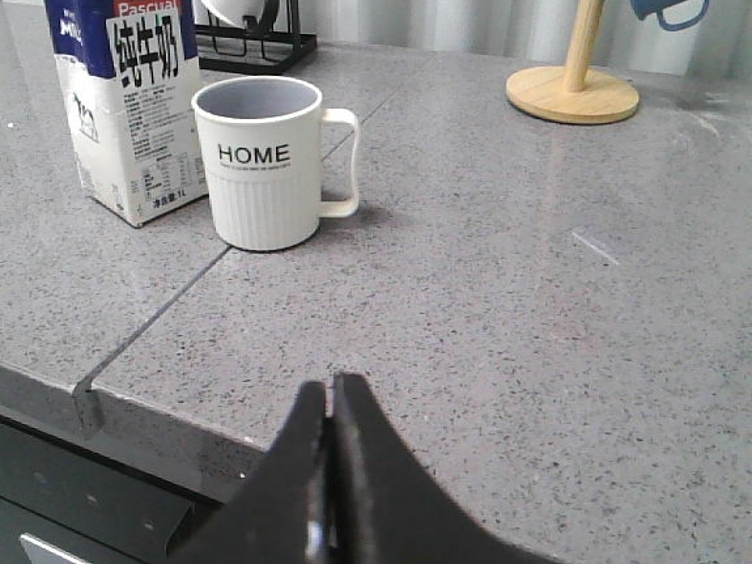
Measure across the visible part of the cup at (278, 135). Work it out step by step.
Physical size ≈ 11.7 cm
Edge pixels: (268, 76), (298, 244)
Size in pixels = √((298 − 268)² + (244 − 76)²) = 171 px
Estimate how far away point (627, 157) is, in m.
0.55
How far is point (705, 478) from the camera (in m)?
0.28
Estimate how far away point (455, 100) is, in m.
0.67
